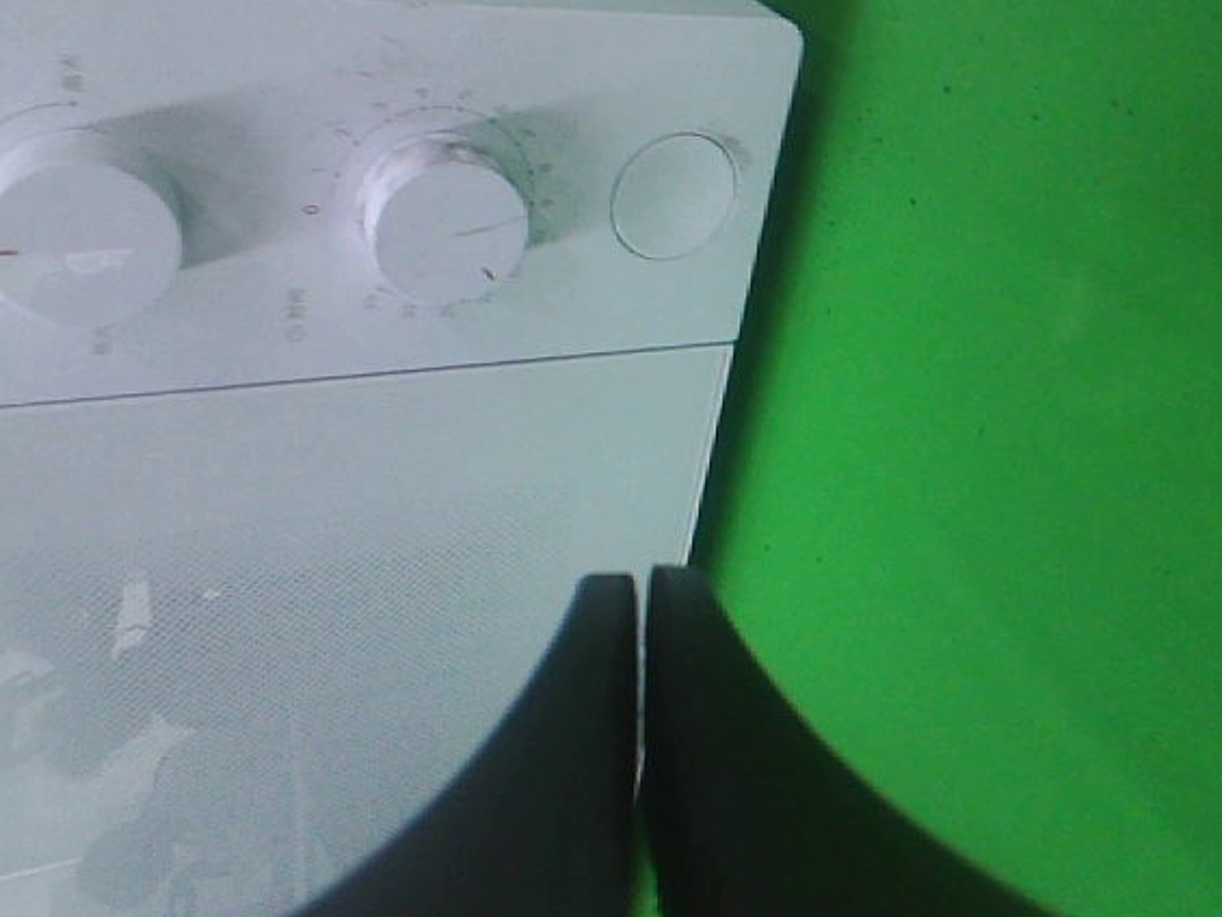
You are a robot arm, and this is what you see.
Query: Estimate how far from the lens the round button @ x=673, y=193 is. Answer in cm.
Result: 27.7 cm
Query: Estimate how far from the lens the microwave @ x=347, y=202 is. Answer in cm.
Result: 24.6 cm
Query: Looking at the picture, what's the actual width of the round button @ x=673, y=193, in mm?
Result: 35 mm
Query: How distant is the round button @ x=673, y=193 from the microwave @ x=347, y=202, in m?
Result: 0.082 m
